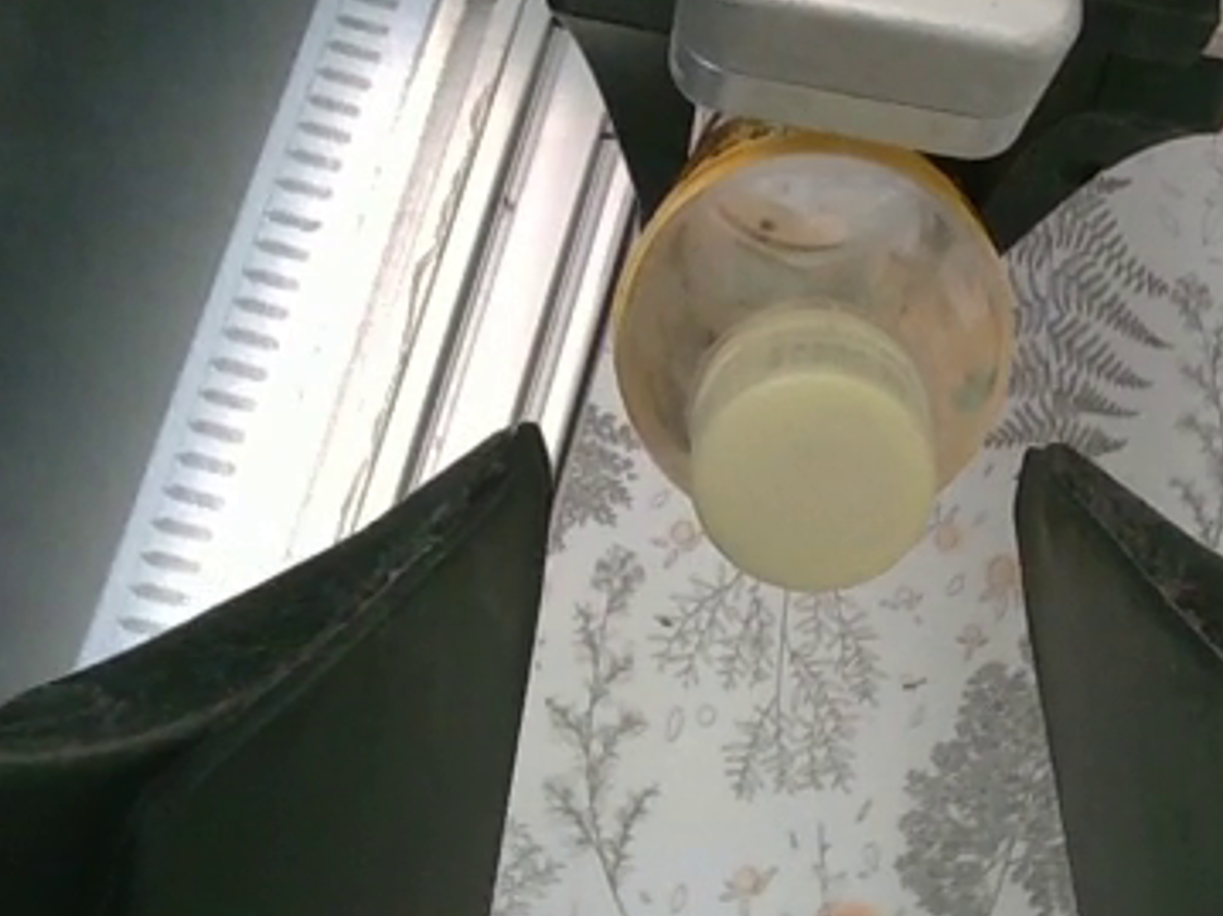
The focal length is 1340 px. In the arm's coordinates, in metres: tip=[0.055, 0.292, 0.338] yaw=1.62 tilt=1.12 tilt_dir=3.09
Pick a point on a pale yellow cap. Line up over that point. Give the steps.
Pale yellow cap: at (809, 447)
Where the gripper would land: (768, 477)
Gap right in the picture ≈ 0.004 m
Gap up in the picture ≈ 0.004 m
Picture right, in the arm's axes = (cos(yaw), sin(yaw)) = (cos(1.62), sin(1.62)) = (-0.049, 0.999)
Picture up, in the arm's axes = (-sin(yaw), cos(yaw)) = (-0.999, -0.049)
Move = gap right * picture right + gap up * picture up = 0.004 * (-0.049, 0.999) + 0.004 * (-0.999, -0.049) = (-0.004, 0.004) m
Target = tip + move = (0.055, 0.292) + (-0.004, 0.004) = (0.051, 0.296) m
Distance to move = sqrt((-0.004)^2 + 0.004^2) = 0.006 m
Already lined up (within 0.02 m)? 0.006 < 0.02, so yes
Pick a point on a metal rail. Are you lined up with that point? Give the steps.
Metal rail: at (400, 202)
Where the gripper would land: (768, 477)
Gap right in the picture ≈ -0.074 m
Gap up in the picture ≈ 0.131 m
Picture right, in the arm's axes = (cos(yaw), sin(yaw)) = (cos(1.62), sin(1.62)) = (-0.049, 0.999)
Picture up, in the arm's axes = (-sin(yaw), cos(yaw)) = (-0.999, -0.049)
Move = gap right * picture right + gap up * picture up = -0.074 * (-0.049, 0.999) + 0.131 * (-0.999, -0.049) = (-0.127, -0.080) m
Target = tip + move = (0.055, 0.292) + (-0.127, -0.080) = (-0.072, 0.212) m
Distance to move = sqrt((-0.127)^2 + (-0.080)^2) = 0.150 m
Lined up (within 0.02 m)? 0.150 >= 0.02, so no
